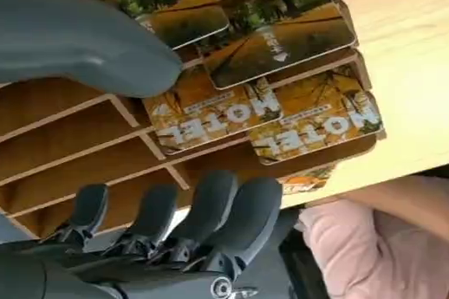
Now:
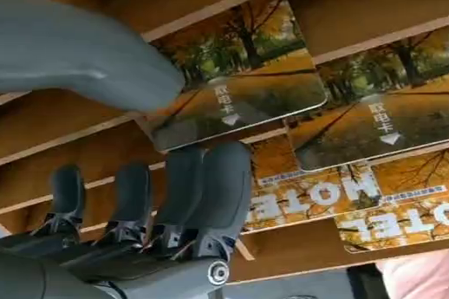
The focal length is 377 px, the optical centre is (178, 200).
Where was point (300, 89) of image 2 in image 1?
[207, 18]
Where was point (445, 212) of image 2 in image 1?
[333, 124]
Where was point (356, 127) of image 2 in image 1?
[255, 52]
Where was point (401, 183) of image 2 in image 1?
[298, 105]
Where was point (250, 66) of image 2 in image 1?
[166, 4]
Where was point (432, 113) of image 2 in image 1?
[308, 36]
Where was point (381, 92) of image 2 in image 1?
[270, 23]
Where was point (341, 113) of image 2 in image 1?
[242, 42]
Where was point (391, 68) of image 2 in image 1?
[276, 6]
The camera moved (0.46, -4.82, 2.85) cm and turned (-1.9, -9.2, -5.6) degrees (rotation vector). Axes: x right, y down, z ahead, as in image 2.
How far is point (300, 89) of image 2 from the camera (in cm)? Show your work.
In image 1: (207, 18)
Lens distortion: small
With the camera's turn undone = (207, 18) rotated by (1.9, 9.2, 5.6) degrees = (290, 3)
Disparity in y = 3 - 89 = -86 px
Pixels from centre = 3 - 200 = -197 px
Depth = (focal length × move down - pixels from centre × move ahead) / disparity = (377 × (-4.82) - (-197) × 2.85) / (-86) = (-1817.14 - (-561.45)) / (-86) = -1255.69 / (-86) = 14.6 cm
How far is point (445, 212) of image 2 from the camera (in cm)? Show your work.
In image 1: (333, 124)
Lens distortion: small
With the camera's turn undone = (333, 124) rotated by (1.9, 9.2, 5.6) degrees = (419, 124)
Disparity in y = 124 - 212 = -88 px
Pixels from centre = 124 - 200 = -76 px
Depth = (focal length × move down - pixels from centre × move ahead) / disparity = (377 × (-4.82) - (-76) × 2.85) / (-88) = (-1817.14 - (-216.6)) / (-88) = -1600.54 / (-88) = 18.2 cm
